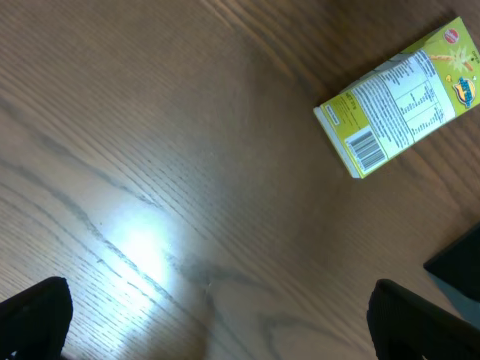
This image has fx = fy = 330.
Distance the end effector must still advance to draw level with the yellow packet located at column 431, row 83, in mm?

225 mm.

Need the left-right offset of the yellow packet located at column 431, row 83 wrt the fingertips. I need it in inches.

Right by 7.5 in.

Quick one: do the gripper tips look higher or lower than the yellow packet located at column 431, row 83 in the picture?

Lower.

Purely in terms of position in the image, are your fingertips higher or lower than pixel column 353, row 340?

Higher.

